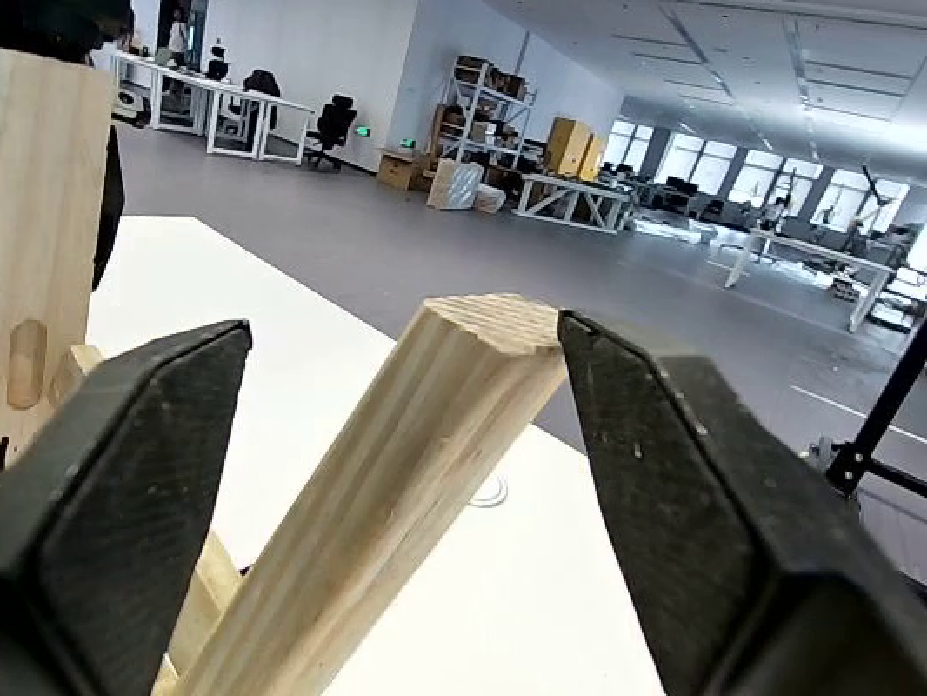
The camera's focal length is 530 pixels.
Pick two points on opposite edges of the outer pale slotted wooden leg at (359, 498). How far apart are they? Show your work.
True size ~ 3.3 cm
Edges: (319, 467), (429, 552)
Apparent size = sqrt((429 - 319)**2 + (552 - 467)**2) = 139 px
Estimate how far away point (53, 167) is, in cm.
18.6
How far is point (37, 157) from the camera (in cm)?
18.2
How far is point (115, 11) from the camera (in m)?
0.200
